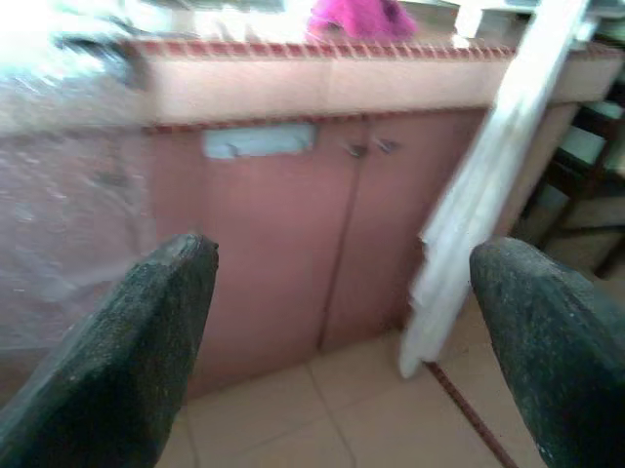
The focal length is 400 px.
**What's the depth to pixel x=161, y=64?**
0.341 meters

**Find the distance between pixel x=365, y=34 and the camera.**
0.484 meters

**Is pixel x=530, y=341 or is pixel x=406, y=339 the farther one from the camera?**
Pixel x=406, y=339

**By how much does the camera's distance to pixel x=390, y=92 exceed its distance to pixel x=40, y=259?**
0.072 meters

